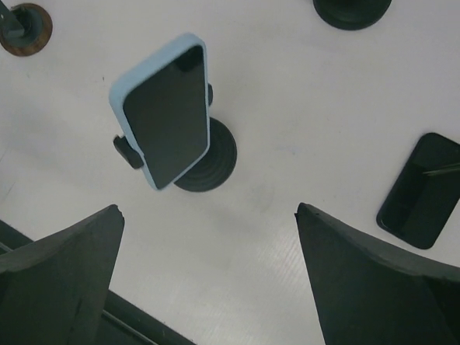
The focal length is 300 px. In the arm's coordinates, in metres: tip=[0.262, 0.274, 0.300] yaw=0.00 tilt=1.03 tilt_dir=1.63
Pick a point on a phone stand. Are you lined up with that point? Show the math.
Phone stand: at (346, 6)
Spot straight below the gripper: (231, 216)
Gap right in the image ~ 0.174 m
Gap up in the image ~ 0.303 m
Image right, in the arm's axes = (cos(yaw), sin(yaw)) = (cos(0.00), sin(0.00)) = (1.000, 0.000)
Image up, in the arm's axes = (-sin(yaw), cos(yaw)) = (0.000, 1.000)
Move = gap right * image right + gap up * image up = 0.174 * (1.000, 0.000) + 0.303 * (0.000, 1.000) = (0.174, 0.303) m
Target = tip + move = (0.262, 0.274) + (0.174, 0.303) = (0.436, 0.577) m
Distance to move = sqrt(0.174**2 + 0.303**2) = 0.349 m
Lined up (within 0.02 m)? 0.349 >= 0.02, so no
